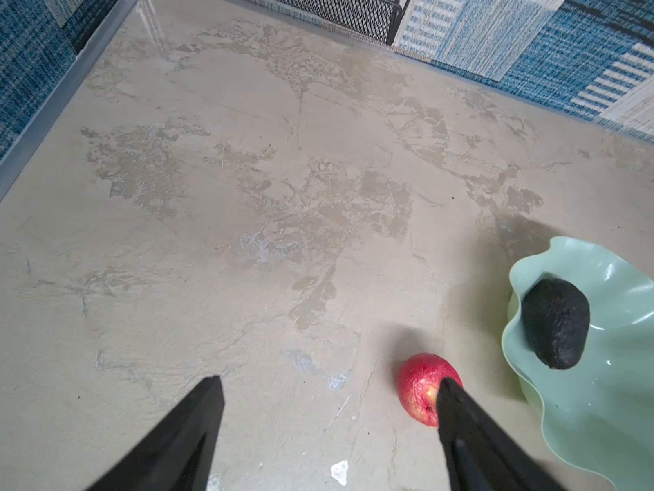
Can you tell how far the red apple at 422,372 is from the camera?
~24.5 centimeters
Should you shift left or right to be lined up with the avocado at 556,309?
Right
Straight-line distance, gripper fingertips to the fruit bowl at 621,408?
~40.5 centimeters
The red apple at 422,372: left or right of the hand?
Right
